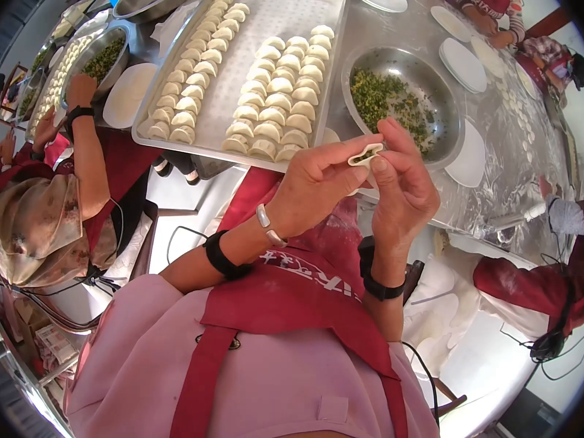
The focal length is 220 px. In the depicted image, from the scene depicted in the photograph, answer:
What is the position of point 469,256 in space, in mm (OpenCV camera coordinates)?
(882, 195, 842)

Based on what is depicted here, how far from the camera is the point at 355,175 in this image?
21.6cm

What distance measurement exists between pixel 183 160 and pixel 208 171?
0.131 m

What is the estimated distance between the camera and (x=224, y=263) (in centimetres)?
24.9

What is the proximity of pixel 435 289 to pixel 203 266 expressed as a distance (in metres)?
0.662

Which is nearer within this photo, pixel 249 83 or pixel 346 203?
pixel 249 83

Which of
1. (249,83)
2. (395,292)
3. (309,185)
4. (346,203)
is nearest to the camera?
(309,185)

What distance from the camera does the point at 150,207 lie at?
584 millimetres

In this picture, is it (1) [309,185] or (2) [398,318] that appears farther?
(2) [398,318]

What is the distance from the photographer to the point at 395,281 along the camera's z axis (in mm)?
249

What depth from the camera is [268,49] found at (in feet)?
1.254

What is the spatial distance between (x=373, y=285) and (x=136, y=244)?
640 millimetres

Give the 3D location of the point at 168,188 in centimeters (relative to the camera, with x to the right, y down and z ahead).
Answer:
(-60.8, -14.8, 98.0)

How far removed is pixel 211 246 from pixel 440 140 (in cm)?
50.0

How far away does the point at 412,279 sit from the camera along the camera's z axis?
2.053 ft

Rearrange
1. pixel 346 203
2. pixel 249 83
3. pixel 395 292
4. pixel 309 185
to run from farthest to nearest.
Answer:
pixel 346 203
pixel 249 83
pixel 395 292
pixel 309 185

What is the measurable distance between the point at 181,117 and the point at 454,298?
928mm

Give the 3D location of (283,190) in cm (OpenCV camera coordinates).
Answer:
(-0.9, -2.8, 21.6)

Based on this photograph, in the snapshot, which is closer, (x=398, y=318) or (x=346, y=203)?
(x=398, y=318)

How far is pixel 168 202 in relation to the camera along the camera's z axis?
99.3 cm

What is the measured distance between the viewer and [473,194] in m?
0.447

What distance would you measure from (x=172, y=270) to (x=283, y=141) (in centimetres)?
28.6

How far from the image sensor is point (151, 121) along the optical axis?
381 mm
